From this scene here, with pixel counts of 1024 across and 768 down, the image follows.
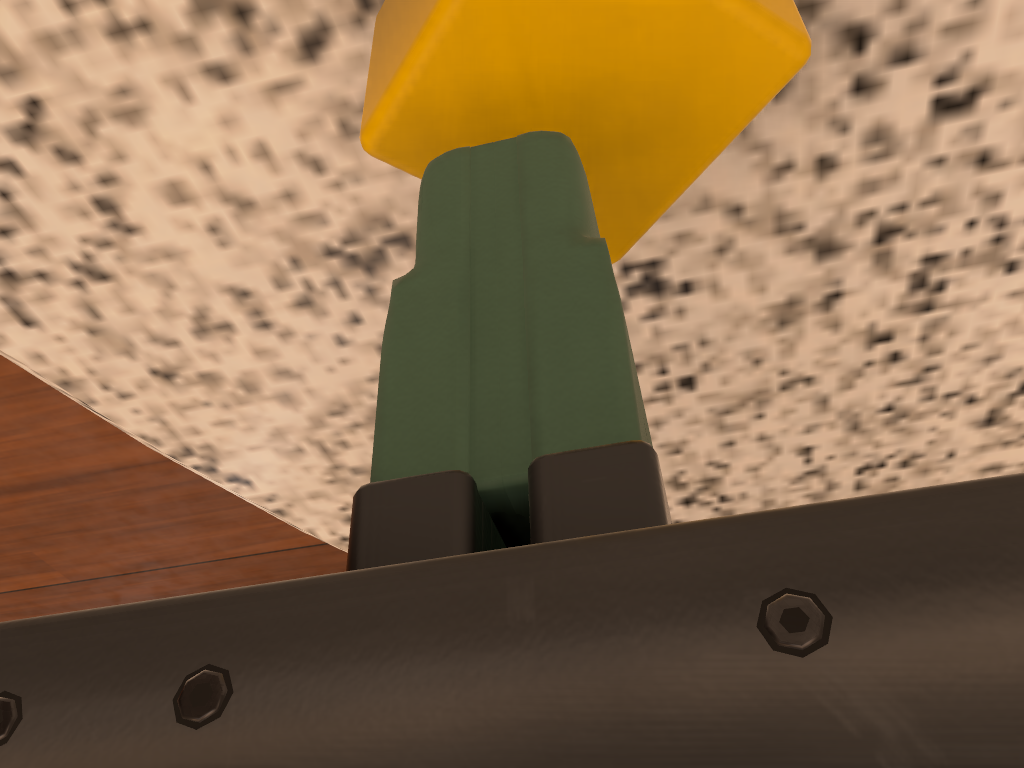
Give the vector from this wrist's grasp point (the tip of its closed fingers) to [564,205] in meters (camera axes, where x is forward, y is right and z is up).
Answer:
(-0.026, 0.004, 0.001)

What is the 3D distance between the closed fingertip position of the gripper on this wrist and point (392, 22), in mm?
47

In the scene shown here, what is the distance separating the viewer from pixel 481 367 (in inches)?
3.62

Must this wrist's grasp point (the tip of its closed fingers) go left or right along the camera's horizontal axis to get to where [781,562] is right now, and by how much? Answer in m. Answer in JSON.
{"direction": "right", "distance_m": 0.017}

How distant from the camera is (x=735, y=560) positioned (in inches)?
2.55

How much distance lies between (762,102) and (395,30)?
5.7 cm

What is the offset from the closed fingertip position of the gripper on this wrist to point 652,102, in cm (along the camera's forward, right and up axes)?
(0.4, 1.8, 2.2)

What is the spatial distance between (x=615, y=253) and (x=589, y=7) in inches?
1.77

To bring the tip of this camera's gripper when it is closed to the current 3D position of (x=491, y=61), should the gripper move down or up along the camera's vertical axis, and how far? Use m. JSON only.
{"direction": "up", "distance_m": 0.026}

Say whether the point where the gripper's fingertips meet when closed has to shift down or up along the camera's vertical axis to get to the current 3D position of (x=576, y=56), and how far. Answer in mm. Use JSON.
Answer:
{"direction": "up", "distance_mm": 26}

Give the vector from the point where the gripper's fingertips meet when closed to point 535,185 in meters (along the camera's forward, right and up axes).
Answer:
(-0.023, 0.001, 0.004)

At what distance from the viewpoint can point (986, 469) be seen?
0.929 ft

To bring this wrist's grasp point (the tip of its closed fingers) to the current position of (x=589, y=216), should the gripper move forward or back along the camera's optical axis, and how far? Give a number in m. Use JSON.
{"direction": "back", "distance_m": 0.023}

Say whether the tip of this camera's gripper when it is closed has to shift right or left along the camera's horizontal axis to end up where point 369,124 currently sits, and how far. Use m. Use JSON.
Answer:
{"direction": "left", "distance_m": 0.024}

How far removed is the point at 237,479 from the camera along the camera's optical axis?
0.277m

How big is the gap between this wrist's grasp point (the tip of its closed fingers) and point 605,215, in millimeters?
26

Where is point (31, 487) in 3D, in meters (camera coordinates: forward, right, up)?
(1.634, -0.859, -0.185)

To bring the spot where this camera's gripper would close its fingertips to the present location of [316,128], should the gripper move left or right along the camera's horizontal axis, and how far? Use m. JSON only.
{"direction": "left", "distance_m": 0.041}

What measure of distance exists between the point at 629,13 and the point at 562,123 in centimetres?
1.9

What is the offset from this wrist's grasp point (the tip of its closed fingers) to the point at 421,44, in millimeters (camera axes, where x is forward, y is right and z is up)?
(-3, -15, 28)
